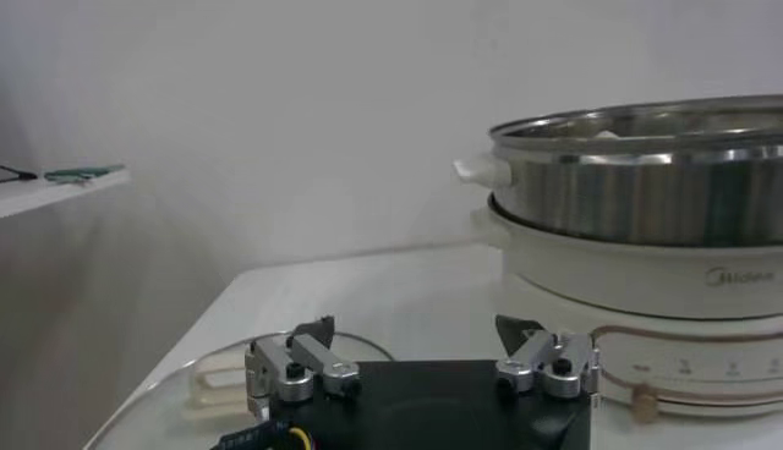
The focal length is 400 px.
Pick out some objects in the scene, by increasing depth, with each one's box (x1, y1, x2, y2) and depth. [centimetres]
stainless steel steamer pot: [489, 95, 783, 247]; 24.4 cm
white electric cooker: [455, 97, 783, 422]; 26.4 cm
green object: [44, 165, 125, 183]; 50.1 cm

